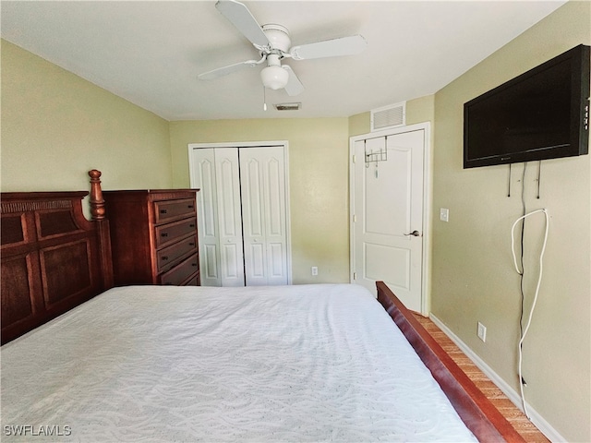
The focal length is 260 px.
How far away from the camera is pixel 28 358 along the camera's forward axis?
108 cm

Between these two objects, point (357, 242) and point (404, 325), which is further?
point (357, 242)

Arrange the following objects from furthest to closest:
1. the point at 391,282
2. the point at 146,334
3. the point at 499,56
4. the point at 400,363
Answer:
the point at 391,282 → the point at 499,56 → the point at 146,334 → the point at 400,363

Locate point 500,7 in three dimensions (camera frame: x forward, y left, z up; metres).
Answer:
(1.36, -1.06, 1.11)

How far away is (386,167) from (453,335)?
72.0 inches

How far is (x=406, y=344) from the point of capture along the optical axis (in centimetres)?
114

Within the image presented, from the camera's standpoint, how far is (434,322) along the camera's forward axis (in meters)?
2.75

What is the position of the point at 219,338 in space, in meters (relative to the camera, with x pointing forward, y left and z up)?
(1.22, 0.36, -0.55)

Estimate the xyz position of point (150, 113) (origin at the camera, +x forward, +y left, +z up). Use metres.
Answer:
(2.96, 1.65, 1.23)

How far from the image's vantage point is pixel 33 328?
1.43 meters

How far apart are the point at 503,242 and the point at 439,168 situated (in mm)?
1030

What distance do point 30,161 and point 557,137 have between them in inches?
118

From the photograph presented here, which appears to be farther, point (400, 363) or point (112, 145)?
point (112, 145)

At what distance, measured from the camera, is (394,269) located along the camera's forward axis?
3068 millimetres

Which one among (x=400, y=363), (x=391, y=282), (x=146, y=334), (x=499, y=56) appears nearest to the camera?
(x=400, y=363)

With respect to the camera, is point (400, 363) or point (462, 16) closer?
point (400, 363)

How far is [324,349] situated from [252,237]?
255 cm

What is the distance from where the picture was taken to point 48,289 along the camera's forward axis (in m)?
1.52

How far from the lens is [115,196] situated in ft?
6.77

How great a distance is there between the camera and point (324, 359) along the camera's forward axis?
1.05 metres

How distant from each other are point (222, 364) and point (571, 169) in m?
1.92

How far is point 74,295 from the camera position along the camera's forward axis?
5.56ft

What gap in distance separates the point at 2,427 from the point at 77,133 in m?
1.91
